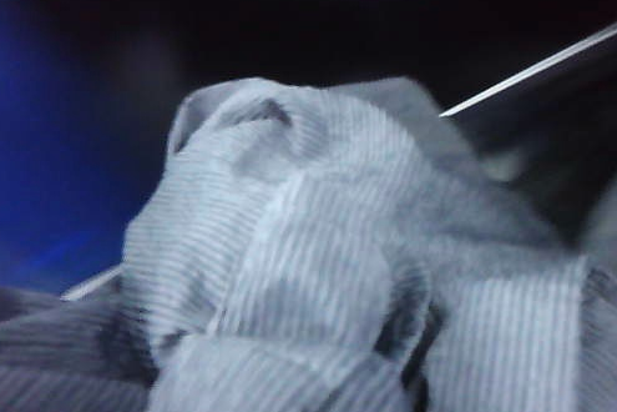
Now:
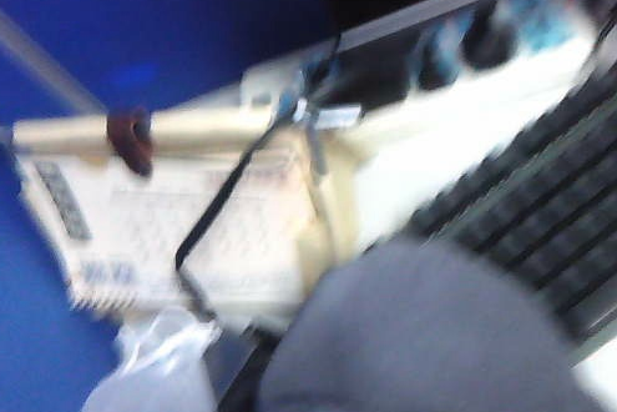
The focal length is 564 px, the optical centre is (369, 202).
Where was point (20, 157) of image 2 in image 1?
out of view
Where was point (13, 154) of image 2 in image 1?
out of view
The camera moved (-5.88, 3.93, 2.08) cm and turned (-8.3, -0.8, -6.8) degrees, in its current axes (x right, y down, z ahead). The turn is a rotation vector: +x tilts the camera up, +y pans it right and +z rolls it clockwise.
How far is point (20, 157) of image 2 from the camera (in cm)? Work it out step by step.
Match in image 1: out of view, so can't triangulate
Depth by eye ≈ 34.6 cm
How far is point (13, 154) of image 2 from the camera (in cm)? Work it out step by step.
Match in image 1: out of view, so can't triangulate
Depth by eye ≈ 34.6 cm
